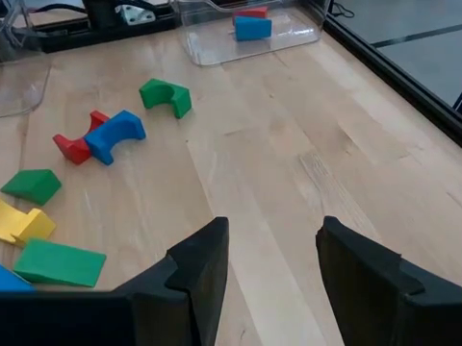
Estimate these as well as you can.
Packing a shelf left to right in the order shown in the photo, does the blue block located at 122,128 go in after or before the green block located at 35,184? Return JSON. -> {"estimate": "after"}
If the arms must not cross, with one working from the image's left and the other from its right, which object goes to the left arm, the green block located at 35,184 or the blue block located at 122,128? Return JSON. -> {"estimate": "the green block"}
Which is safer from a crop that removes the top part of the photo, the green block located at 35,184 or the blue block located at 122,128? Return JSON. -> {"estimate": "the green block"}
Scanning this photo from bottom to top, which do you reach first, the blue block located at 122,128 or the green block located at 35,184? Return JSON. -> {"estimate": "the green block"}
